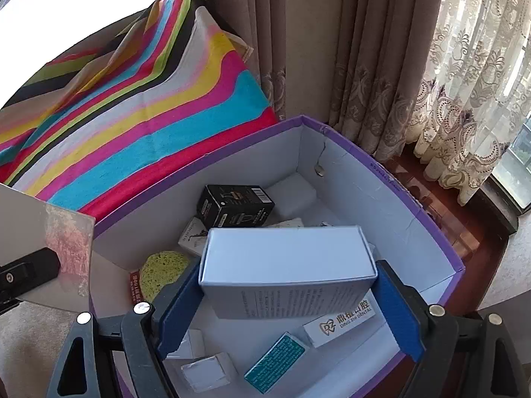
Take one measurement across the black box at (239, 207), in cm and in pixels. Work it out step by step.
Real span ≈ 9.1 cm
Edges: (197, 207), (273, 207)
Span in pixels = 273 - 197 = 76 px
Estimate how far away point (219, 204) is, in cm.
22.9
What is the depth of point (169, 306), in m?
0.073
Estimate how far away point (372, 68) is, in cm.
71.2
